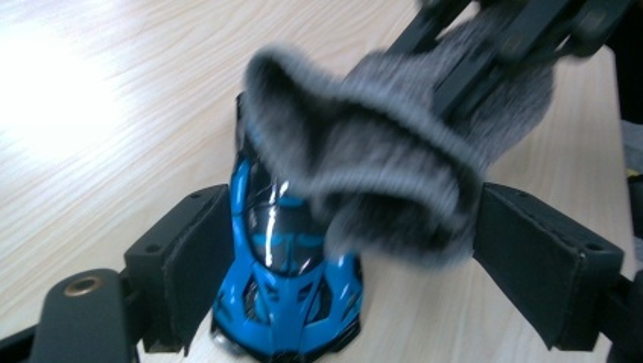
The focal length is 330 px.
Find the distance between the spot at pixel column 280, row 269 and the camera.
About 14.6 centimetres.

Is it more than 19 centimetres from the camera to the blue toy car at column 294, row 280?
No.

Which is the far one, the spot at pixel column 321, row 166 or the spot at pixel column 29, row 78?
The spot at pixel column 29, row 78.

